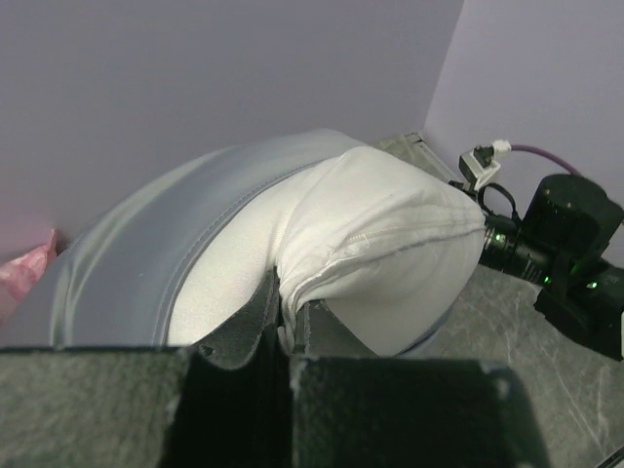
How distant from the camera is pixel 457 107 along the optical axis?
0.831m

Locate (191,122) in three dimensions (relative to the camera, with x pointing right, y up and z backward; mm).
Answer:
(-202, 194, -645)

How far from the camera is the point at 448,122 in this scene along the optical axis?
0.871 meters

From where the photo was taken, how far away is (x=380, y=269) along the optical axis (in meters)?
0.135

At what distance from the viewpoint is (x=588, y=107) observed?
59.2 centimetres

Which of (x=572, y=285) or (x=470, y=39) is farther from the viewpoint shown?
(x=470, y=39)

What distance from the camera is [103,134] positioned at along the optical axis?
0.588 m

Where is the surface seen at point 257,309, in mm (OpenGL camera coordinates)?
(-14, -20, -104)

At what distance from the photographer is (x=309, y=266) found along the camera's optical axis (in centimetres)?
12.2

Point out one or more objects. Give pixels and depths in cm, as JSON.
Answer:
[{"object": "pillow", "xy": [390, 234], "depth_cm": 13.6}, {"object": "pillowcase", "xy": [380, 210], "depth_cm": 13.5}]

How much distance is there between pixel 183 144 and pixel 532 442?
2.322ft

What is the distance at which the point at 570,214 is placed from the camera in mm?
340

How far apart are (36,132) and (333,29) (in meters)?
0.485

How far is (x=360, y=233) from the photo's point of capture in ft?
0.423

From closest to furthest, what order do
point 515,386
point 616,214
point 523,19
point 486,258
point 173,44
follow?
1. point 515,386
2. point 616,214
3. point 486,258
4. point 173,44
5. point 523,19

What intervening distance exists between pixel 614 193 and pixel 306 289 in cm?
68.9

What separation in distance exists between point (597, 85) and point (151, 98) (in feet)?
2.224

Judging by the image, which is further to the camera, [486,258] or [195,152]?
[195,152]
